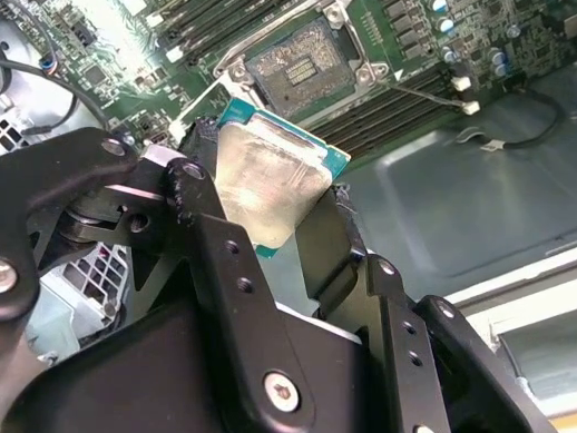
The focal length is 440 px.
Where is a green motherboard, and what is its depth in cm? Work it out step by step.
Pixel: (309, 28)
Opposite edges: (58, 49), (575, 49)
Span in the image = 575 − 58 = 517 px
Actual span ≈ 34.0 cm
Depth = focal length × actual span / span in the image = 440 × 34.0 / 517 = 28.9 cm
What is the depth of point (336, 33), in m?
0.282
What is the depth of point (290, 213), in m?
0.155
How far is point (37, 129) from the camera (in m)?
0.333
